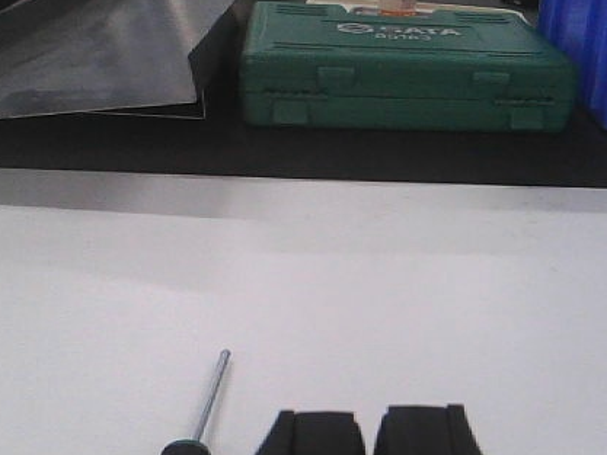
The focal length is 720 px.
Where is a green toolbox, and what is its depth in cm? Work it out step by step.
Pixel: (322, 66)
Endpoints: (242, 62), (574, 74)
Apparent span = √((574 - 242)² + (74 - 62)²) = 332 px
Actual span ≈ 32.9 cm
Depth = focal length × actual span / apparent span = 720 × 32.9 / 332 = 71.3 cm
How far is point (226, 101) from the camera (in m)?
0.742
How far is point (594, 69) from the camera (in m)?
0.773
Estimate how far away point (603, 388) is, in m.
0.455
